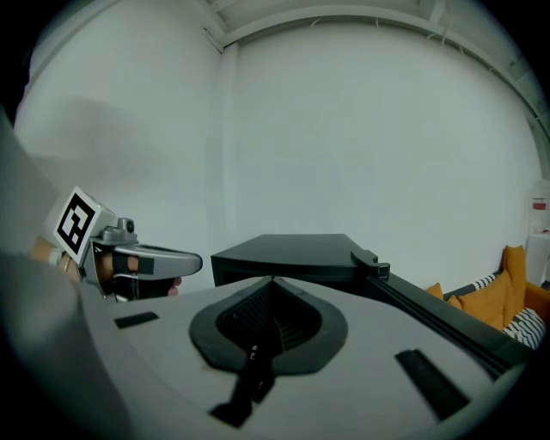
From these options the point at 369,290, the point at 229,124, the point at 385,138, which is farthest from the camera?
the point at 229,124

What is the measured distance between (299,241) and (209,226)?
1.666 ft

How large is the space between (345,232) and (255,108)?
2.664 feet

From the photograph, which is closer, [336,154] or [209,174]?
[336,154]

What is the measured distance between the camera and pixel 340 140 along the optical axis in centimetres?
49.9

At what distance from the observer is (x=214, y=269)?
310 mm

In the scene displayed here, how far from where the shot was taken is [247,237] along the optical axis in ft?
2.211

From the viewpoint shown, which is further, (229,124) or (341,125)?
(229,124)

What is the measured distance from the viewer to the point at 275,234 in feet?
2.056

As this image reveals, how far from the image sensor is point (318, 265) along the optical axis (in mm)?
233

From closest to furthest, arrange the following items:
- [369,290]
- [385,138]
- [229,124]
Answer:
[369,290], [385,138], [229,124]

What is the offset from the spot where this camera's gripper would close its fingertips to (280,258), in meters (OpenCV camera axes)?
(0.021, 0.044, 0.183)

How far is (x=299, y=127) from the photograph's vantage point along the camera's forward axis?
0.554m

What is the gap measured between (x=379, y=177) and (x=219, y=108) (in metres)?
0.979

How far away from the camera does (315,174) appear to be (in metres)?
0.548

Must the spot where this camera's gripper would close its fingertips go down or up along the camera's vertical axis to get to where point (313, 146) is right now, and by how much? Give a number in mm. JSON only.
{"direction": "up", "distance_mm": 371}

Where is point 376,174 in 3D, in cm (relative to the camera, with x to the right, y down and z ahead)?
(43.9, -17.9, 45.9)

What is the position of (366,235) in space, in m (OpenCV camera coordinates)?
(0.399, 0.083, 0.491)

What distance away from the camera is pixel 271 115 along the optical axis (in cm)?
59.3

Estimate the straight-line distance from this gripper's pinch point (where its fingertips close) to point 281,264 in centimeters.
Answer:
15.9

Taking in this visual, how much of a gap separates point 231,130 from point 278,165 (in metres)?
0.380

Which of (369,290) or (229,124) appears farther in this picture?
(229,124)

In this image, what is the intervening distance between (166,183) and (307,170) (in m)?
0.642

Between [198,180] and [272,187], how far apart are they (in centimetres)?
42.1

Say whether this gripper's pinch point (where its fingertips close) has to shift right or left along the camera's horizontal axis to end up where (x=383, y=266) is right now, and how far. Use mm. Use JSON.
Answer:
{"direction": "right", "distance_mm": 175}

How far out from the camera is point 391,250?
45.3 centimetres

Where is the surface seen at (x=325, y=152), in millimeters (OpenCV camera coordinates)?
(228, -284, 527)
